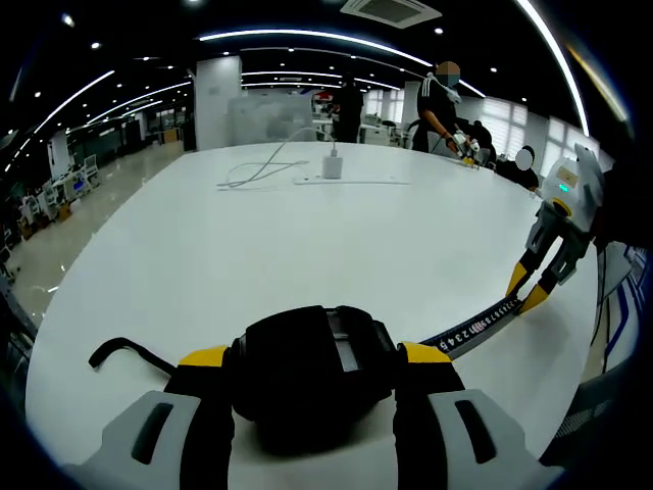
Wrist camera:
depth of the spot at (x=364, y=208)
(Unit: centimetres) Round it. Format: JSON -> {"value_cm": 37}
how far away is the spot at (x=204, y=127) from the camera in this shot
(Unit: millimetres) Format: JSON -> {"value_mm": 3094}
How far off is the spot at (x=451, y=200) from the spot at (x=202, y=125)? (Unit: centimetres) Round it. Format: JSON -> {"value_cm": 420}
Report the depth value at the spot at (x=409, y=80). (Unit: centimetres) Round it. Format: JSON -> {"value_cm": 441}
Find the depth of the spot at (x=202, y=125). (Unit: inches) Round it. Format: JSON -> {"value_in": 120}
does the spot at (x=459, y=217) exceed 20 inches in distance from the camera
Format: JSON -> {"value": false}
